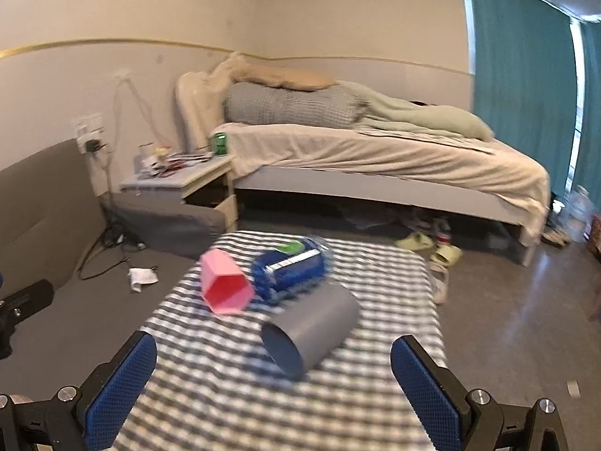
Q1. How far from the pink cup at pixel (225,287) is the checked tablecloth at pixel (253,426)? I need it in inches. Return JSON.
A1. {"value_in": 7.2}

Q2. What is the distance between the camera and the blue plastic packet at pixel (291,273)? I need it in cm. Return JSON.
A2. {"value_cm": 37.6}

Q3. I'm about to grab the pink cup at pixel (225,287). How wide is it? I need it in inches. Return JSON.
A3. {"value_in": 2.4}

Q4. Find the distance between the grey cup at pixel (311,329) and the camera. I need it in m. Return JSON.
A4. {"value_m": 0.271}

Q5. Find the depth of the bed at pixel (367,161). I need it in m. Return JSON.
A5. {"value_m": 1.318}

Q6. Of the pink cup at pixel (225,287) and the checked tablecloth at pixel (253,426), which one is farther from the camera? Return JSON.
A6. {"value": "pink cup"}

